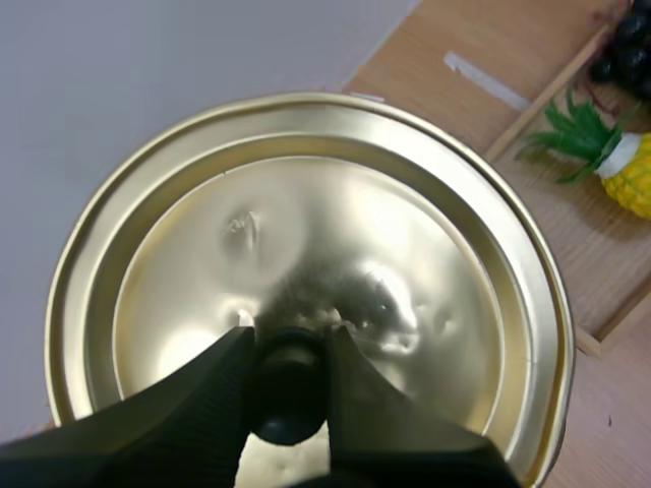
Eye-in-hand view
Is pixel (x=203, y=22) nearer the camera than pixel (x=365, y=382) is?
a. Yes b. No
b.
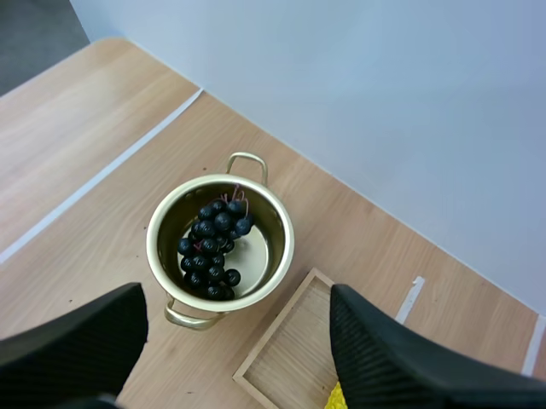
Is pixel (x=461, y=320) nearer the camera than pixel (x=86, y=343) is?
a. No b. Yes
a.
